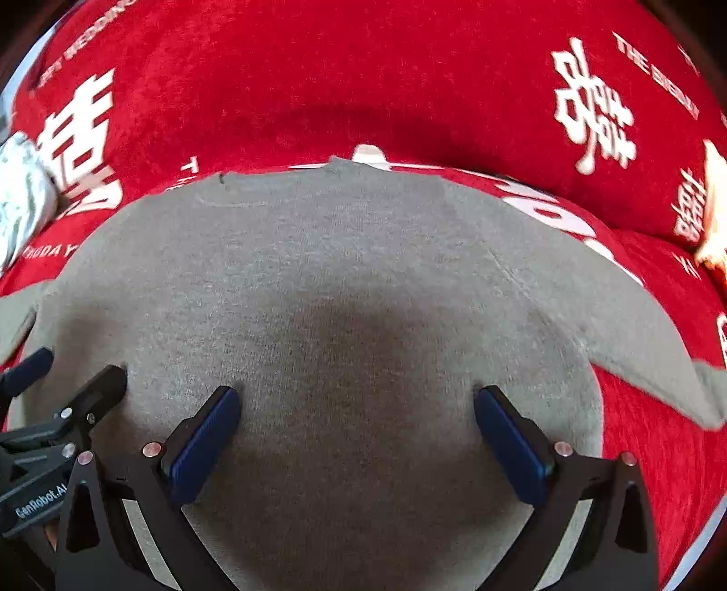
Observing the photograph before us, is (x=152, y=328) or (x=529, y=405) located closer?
(x=529, y=405)

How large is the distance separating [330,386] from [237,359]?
0.045 meters

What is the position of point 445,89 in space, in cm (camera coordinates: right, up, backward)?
(9.3, 23.1, -21.4)

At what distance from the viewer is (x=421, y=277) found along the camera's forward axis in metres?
0.151

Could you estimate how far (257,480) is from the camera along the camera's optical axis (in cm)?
8.7

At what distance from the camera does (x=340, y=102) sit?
0.789 ft

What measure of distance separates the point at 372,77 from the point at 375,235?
19.7cm

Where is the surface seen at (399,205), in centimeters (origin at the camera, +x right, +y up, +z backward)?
(3.3, 8.0, -20.1)

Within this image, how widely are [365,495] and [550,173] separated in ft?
1.290

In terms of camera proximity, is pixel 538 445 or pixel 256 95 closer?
pixel 538 445

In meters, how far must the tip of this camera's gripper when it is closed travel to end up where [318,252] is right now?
0.084

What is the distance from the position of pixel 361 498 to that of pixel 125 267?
0.227 m

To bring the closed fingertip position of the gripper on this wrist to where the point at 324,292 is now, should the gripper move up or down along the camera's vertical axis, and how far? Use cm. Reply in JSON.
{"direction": "up", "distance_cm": 4.5}

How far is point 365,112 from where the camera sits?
0.817 ft

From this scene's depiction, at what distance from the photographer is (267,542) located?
72mm

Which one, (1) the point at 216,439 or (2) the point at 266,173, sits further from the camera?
(2) the point at 266,173

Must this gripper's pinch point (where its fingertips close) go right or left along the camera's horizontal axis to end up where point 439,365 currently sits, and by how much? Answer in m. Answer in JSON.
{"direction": "right", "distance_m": 0.035}

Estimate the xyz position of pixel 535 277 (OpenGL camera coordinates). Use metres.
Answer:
(0.115, 0.021, -0.152)

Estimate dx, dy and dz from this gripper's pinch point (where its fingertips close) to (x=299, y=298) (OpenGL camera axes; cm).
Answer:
(-3.1, 4.3, -1.3)

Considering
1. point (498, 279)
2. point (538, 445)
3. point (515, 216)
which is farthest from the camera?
point (515, 216)

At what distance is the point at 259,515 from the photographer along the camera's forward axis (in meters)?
0.079

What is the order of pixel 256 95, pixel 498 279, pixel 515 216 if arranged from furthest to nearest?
pixel 256 95 > pixel 515 216 > pixel 498 279

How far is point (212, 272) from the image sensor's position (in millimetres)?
157

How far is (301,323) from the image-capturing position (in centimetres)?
13.2

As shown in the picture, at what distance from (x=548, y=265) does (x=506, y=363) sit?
0.098 m

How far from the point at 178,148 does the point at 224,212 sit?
0.217m

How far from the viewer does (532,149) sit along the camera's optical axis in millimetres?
245
